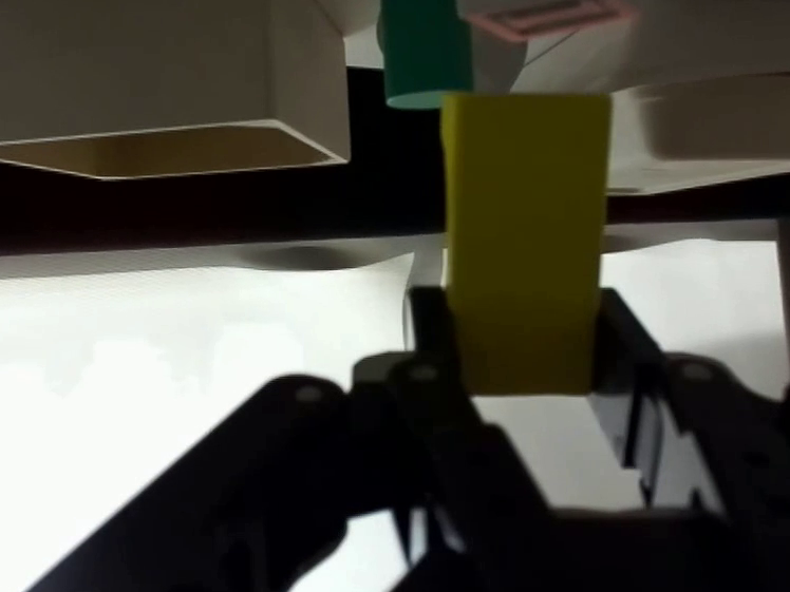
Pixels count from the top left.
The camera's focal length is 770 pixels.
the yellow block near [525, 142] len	6 centimeters
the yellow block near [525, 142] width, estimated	3 centimeters
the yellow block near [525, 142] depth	14 centimeters
